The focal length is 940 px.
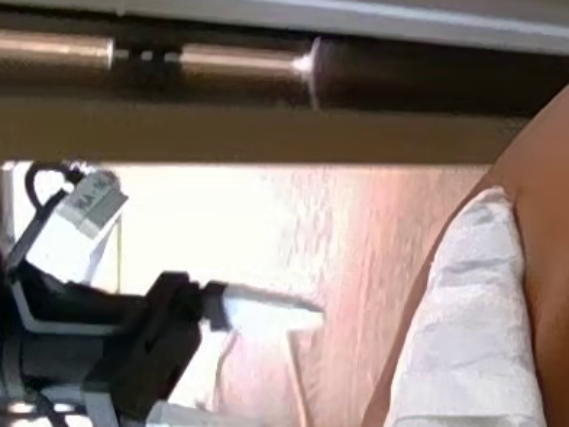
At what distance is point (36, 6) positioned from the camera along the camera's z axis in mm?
623

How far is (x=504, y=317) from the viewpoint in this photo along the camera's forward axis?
0.346 feet

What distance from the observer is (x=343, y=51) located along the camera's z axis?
0.740 m

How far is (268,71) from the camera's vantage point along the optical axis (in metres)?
0.719

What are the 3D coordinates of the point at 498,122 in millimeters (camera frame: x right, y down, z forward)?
(181, -77, 777)

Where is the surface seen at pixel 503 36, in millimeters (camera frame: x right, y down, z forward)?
(157, -127, 662)

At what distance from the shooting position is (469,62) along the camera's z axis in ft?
2.643

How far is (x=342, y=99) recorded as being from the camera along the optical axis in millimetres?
740

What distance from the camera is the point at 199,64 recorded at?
712 millimetres

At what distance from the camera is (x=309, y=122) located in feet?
2.340

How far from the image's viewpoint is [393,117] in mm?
738

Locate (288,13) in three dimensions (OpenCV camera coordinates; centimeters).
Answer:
(0.5, -12.8, 62.3)
